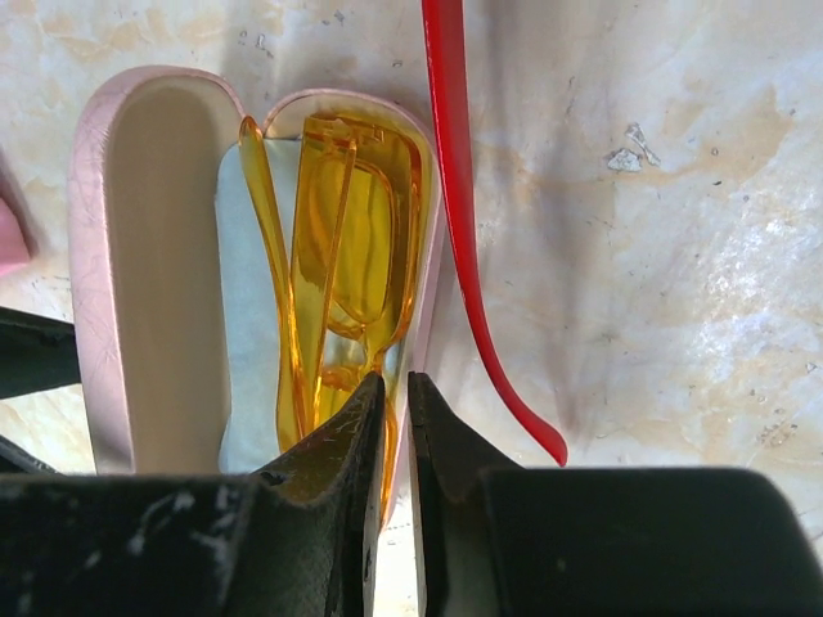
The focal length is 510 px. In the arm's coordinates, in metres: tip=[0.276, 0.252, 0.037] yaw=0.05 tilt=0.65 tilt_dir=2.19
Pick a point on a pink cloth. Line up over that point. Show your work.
Pink cloth: pixel (13, 244)
Going straight down, the gripper lands at: (422, 356)
Offset right in the image ≈ -0.193 m
Offset up in the image ≈ 0.022 m
Image right, in the arm's axes = (cos(yaw), sin(yaw)) = (cos(0.05), sin(0.05)) = (0.999, 0.050)
Image up, in the arm's axes = (-sin(yaw), cos(yaw)) = (-0.050, 0.999)
Move = offset right * image right + offset up * image up = -0.193 * (0.999, 0.050) + 0.022 * (-0.050, 0.999) = (-0.194, 0.012) m
Target = tip + move = (0.276, 0.252) + (-0.194, 0.012) = (0.082, 0.264) m
Length of the move = sqrt((-0.194)^2 + 0.012^2) = 0.194 m
Lined up before moving (within 0.02 m)? 0.194 >= 0.02, so no
